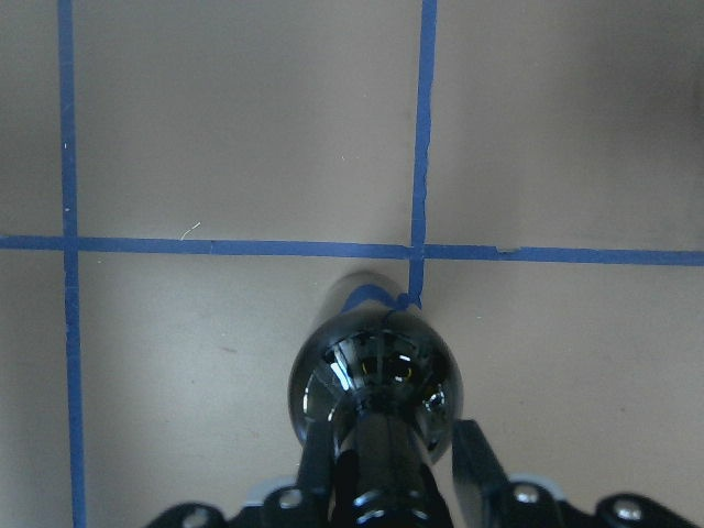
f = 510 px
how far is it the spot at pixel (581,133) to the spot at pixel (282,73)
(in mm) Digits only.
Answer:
206
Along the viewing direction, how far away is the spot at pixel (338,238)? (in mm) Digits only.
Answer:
353
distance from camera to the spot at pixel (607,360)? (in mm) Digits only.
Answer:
361
